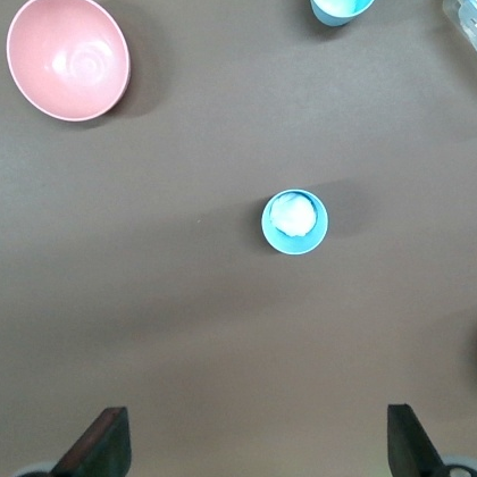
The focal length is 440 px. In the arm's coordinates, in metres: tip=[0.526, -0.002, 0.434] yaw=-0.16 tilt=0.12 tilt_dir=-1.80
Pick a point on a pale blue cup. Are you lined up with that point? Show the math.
Pale blue cup: at (294, 220)
Spot straight below the gripper: (279, 222)
Offset right in the picture ≈ 0.019 m
Offset up in the picture ≈ 0.001 m
Picture right, in the arm's axes = (cos(yaw), sin(yaw)) = (cos(-0.16), sin(-0.16)) = (0.987, -0.159)
Picture up, in the arm's axes = (-sin(yaw), cos(yaw)) = (0.159, 0.987)
Move = offset right × picture right + offset up × picture up = 0.019 × (0.987, -0.159) + 0.001 × (0.159, 0.987) = (0.019, -0.002) m
New position = tip + move = (0.526, -0.002) + (0.019, -0.002) = (0.545, -0.004) m
Length of the move = √(0.019² + (-0.002)²) = 0.019 m
Lined up (within 0.02 m)? 0.019 < 0.02, so yes
